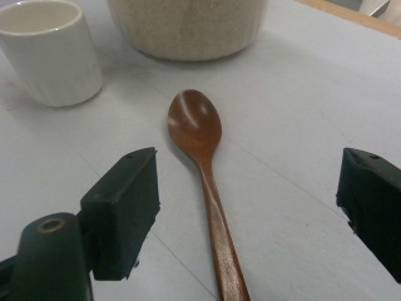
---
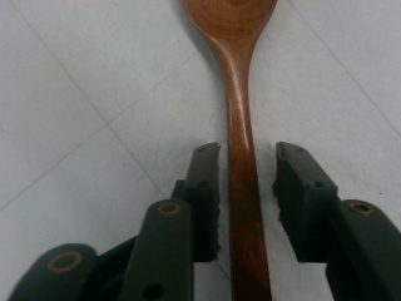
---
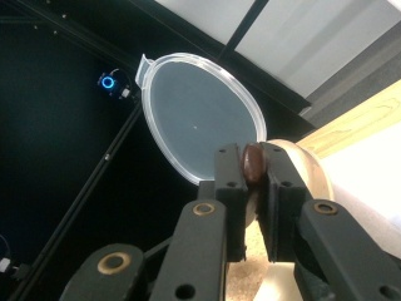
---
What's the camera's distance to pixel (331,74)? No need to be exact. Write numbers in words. One hundred seventy-nine centimetres
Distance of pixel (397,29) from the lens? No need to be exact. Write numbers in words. One hundred forty-four centimetres
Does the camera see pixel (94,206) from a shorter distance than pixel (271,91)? Yes
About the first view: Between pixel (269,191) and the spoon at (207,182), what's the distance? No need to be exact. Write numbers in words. Four centimetres
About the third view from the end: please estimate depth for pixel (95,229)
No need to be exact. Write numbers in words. Seven centimetres
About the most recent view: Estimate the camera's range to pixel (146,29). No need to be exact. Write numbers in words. One hundred forty-two centimetres
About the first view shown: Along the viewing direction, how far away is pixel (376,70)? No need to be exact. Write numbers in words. Twenty-nine centimetres
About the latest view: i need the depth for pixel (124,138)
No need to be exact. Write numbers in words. One hundred thirty-five centimetres
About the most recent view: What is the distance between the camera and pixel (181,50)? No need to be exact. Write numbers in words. One hundred forty-five centimetres
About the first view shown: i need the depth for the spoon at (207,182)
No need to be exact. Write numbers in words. Nineteen centimetres
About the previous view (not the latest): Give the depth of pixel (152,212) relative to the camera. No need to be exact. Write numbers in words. Seven centimetres
